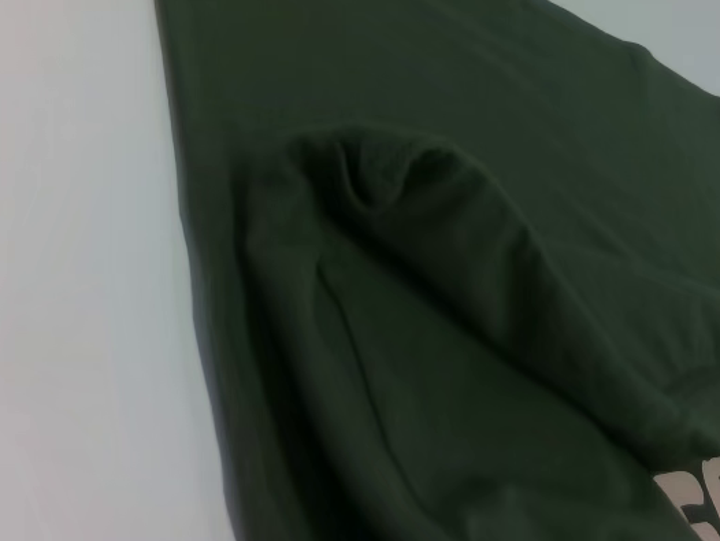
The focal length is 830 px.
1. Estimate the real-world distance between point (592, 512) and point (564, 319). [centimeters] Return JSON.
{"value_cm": 6.5}
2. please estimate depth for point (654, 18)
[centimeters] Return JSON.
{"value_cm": 65.9}
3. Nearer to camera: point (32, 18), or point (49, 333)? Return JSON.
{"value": "point (49, 333)"}
